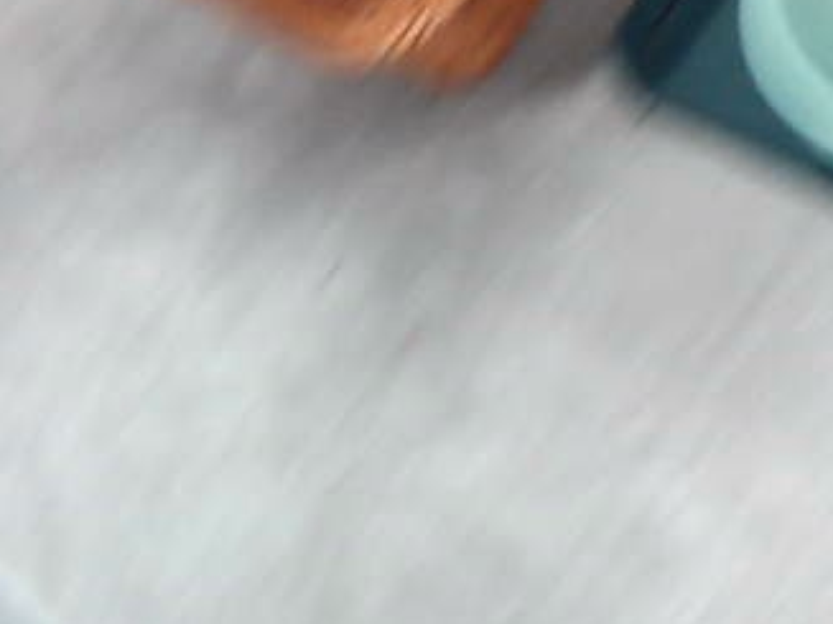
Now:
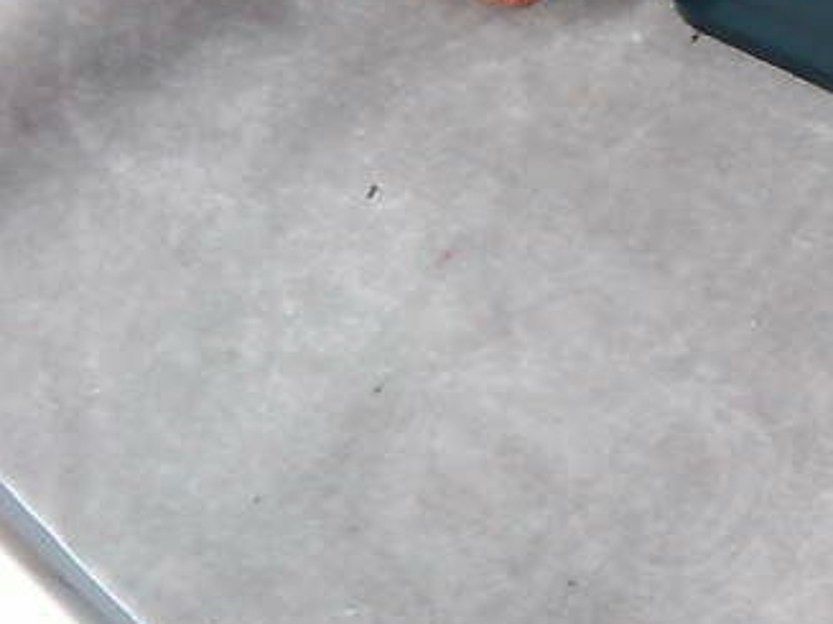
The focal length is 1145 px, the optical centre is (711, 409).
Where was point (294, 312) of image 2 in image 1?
[260, 396]
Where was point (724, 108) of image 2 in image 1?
[681, 185]
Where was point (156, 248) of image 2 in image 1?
[118, 330]
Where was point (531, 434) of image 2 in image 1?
[501, 520]
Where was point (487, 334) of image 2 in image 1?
[454, 418]
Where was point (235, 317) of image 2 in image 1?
[201, 401]
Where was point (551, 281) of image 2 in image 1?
[516, 363]
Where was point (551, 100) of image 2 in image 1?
[509, 177]
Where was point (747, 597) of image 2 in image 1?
out of view
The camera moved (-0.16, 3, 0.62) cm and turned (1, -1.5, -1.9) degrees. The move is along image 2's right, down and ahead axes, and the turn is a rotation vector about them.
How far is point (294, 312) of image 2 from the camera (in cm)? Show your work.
Match in image 1: (260, 396)
Lens distortion: small
Without the rotation = (260, 396) rotated by (-1, 1.5, 1.9) degrees = (295, 402)
Shift in y = 402 - 312 = 90 px
Pixels from centre = 402 - 409 = -7 px
Depth = (focal length × move down - pixels from centre × move ahead) / shift = (1145 × 3 - (-7) × 0.62) / 90 = (3435 - (-4.34)) / 90 = 3439.34 / 90 = 38.2 cm
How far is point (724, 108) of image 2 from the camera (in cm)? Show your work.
Match in image 1: (681, 185)
Lens distortion: small
Without the rotation = (681, 185) rotated by (-1, 1.5, 1.9) degrees = (718, 205)
Shift in y = 205 - 108 = 97 px
Pixels from centre = 205 - 409 = -204 px
Depth = (focal length × move down - pixels from centre × move ahead) / shift = (1145 × 3 - (-204) × 0.62) / 97 = (3435 - (-126.48)) / 97 = 3561.48 / 97 = 36.7 cm
